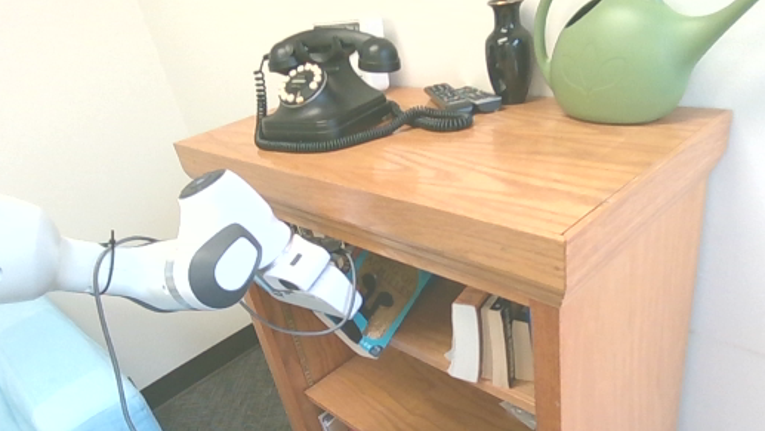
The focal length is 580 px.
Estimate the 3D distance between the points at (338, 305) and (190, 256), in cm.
20.2
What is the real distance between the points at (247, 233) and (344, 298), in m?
0.156
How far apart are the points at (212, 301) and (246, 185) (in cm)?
15.7
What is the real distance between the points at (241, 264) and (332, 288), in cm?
12.7
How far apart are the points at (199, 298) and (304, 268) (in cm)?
14.2
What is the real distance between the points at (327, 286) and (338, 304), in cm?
2.9
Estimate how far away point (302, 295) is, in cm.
84.5
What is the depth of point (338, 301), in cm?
79.1
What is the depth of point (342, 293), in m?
0.795
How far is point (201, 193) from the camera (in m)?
0.704
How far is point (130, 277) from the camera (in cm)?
73.3
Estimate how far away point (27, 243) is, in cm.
52.7
